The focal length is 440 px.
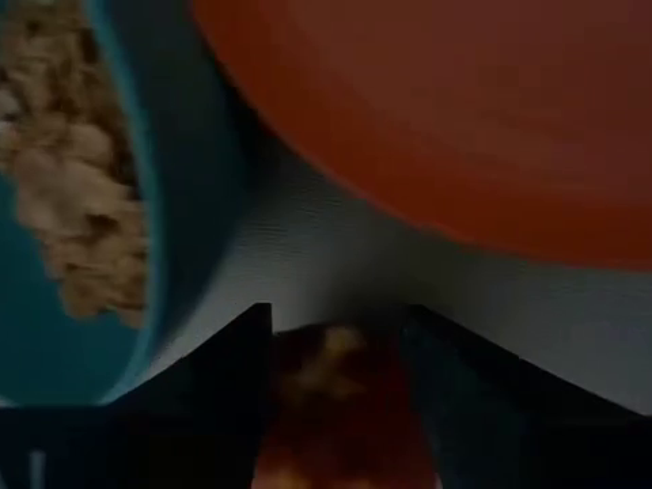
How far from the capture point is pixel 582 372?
0.423ft

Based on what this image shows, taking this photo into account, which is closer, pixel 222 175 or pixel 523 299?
pixel 222 175

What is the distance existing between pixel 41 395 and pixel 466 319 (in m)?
0.136

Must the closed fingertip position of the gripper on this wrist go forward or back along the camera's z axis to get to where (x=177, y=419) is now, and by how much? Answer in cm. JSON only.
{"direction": "back", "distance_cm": 5.5}

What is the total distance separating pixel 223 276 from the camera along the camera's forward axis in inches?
6.85

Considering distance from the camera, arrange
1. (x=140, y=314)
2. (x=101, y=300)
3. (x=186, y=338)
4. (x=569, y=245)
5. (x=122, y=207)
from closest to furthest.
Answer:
(x=569, y=245), (x=122, y=207), (x=140, y=314), (x=101, y=300), (x=186, y=338)

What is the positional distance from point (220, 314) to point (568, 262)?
0.432 feet

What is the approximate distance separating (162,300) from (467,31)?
3.65 inches

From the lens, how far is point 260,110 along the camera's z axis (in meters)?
0.107

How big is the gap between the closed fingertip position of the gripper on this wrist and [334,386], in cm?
1.9

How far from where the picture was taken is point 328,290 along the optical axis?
156mm

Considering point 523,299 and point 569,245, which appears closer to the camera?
point 569,245

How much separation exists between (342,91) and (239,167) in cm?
3.4

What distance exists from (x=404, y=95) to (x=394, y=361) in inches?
2.85

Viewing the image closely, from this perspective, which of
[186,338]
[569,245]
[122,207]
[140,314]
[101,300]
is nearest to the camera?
[569,245]

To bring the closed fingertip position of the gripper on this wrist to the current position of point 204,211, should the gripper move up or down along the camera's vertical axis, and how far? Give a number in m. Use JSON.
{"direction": "up", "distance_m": 0.028}

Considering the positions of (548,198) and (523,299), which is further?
(523,299)

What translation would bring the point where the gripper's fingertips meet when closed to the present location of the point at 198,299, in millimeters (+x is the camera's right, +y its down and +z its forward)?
(-38, -6, 3)

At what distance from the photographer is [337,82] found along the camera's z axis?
0.117 metres

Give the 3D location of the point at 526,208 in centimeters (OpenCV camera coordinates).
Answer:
(4.5, -0.8, 10.1)

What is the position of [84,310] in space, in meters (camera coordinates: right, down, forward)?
(-0.093, 0.025, 0.164)

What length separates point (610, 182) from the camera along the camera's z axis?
0.095 meters

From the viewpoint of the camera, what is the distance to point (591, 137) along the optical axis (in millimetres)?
98

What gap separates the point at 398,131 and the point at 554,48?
0.038 m

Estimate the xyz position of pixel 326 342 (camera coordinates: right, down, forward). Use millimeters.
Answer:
(0, 27, 121)

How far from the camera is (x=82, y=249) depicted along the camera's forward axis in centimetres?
13.1

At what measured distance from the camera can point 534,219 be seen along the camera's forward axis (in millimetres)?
99
